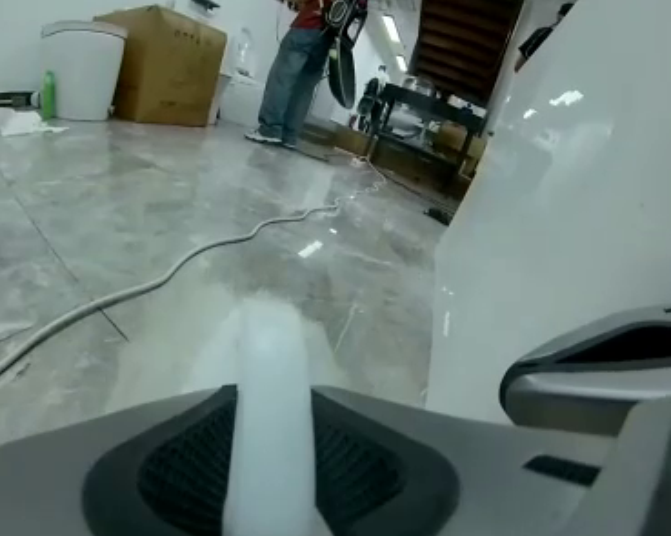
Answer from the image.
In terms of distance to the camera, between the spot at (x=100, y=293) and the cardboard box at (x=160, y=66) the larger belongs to the cardboard box at (x=160, y=66).
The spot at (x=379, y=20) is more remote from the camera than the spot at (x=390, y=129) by 57.3 cm.
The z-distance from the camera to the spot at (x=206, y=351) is 24.2 cm.
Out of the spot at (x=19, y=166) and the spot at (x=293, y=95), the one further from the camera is the spot at (x=293, y=95).
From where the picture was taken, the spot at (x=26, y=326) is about 14.9 cm away.
